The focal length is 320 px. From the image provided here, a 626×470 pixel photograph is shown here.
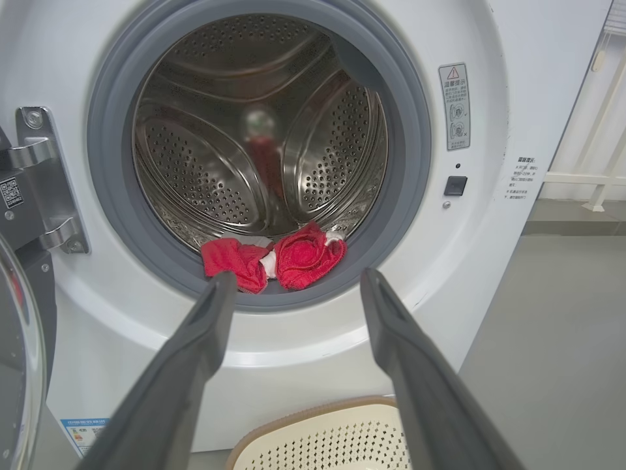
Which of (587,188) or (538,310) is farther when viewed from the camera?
(587,188)

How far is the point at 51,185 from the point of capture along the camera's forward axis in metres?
0.27

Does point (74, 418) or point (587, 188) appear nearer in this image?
point (74, 418)

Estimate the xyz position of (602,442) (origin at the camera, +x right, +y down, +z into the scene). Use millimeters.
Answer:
(523, 375, 570)

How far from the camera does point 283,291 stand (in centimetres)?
40.1

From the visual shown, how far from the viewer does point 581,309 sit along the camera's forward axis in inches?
35.22

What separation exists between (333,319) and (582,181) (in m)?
1.51

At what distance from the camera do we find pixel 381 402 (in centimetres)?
47.2

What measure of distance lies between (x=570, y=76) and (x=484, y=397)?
0.57 metres

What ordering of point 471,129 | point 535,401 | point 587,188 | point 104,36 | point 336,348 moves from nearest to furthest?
point 104,36 < point 471,129 < point 336,348 < point 535,401 < point 587,188

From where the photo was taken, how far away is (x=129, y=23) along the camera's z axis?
22.8 cm

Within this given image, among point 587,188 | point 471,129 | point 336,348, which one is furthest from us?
point 587,188

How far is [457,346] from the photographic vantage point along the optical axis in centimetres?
46.5

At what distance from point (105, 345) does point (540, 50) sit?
53.7cm

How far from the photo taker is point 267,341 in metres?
0.42

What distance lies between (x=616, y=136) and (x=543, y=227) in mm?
480

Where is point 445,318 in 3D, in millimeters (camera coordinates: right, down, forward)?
(176, 112, 431)

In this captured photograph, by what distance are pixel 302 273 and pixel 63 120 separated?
29.3 centimetres

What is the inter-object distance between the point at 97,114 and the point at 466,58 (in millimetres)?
331

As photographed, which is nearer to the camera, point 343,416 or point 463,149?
point 463,149

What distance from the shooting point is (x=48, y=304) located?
0.896ft

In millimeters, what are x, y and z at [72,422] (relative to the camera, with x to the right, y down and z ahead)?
(-331, 260, 413)

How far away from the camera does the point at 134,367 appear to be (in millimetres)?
377
